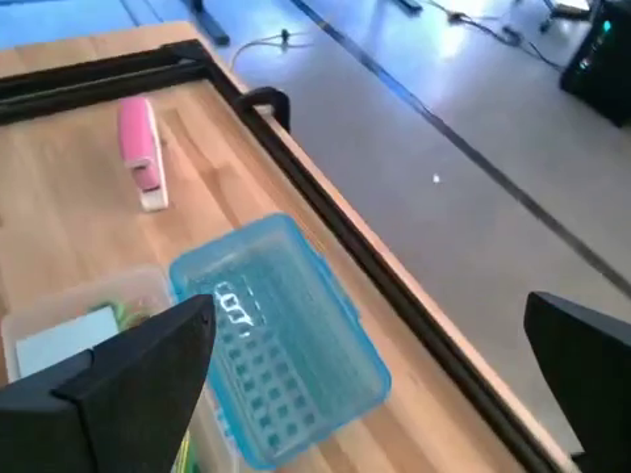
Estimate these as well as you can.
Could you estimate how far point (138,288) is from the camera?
~40.5 centimeters
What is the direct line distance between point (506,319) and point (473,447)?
~126.7 centimeters
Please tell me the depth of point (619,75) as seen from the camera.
~226.6 centimeters
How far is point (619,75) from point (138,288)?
~277.7 centimeters
